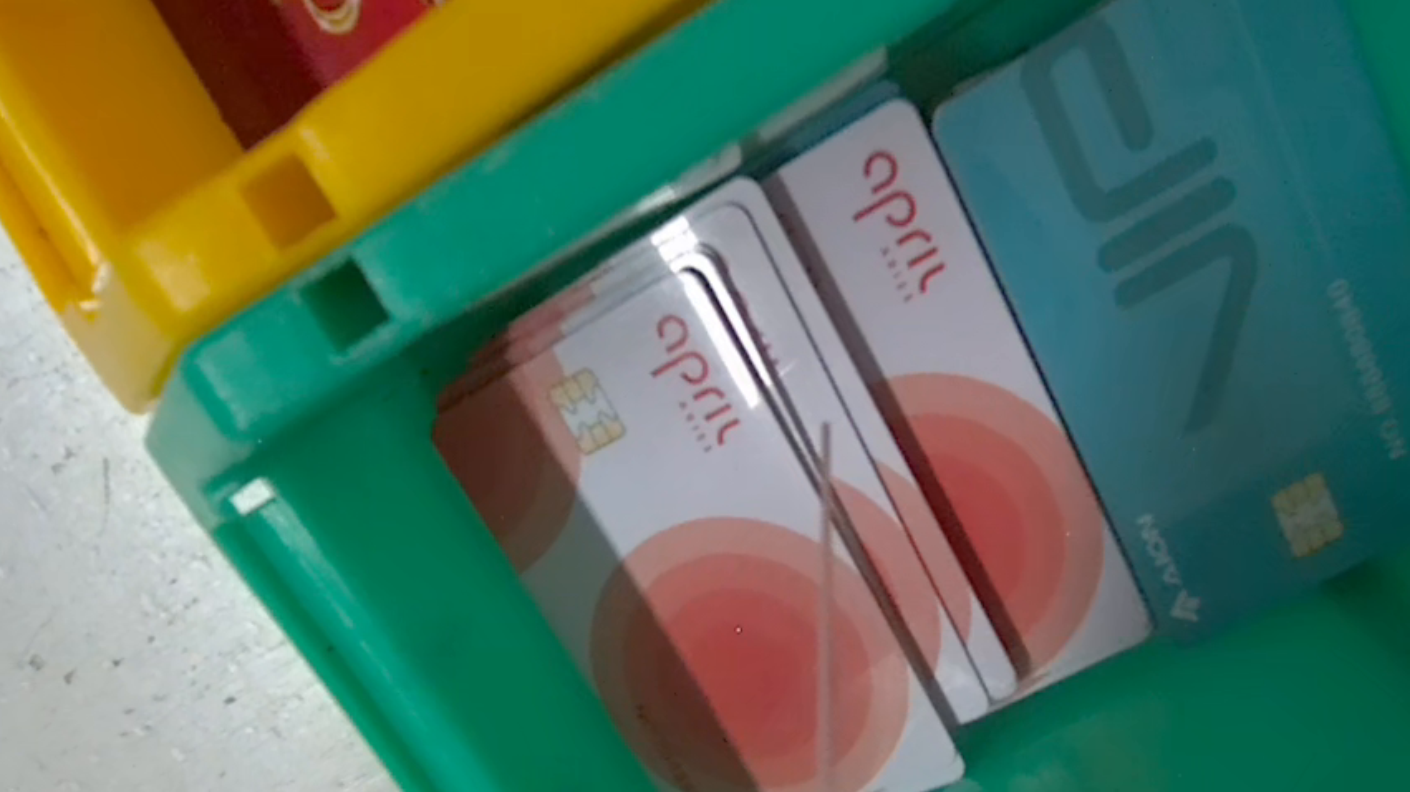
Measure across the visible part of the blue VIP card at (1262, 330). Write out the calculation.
Physical size ≈ 8.6 cm
Opposite edges: (1110, 1), (1368, 559)
Size in pixels = sqrt((1368 - 1110)^2 + (559 - 1)^2) = 615 px
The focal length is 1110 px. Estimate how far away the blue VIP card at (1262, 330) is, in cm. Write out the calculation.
Distance from the camera = focal length * physical size / size in pixels = 1110 * 8.6 / 615 = 15.5 cm
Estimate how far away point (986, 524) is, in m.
0.17
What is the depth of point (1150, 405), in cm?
16.3
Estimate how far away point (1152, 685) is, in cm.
17.7
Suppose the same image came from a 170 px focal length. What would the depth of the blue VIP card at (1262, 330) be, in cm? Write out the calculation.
Distance from the camera = focal length * physical size / size in pixels = 170 * 8.6 / 615 = 2.4 cm
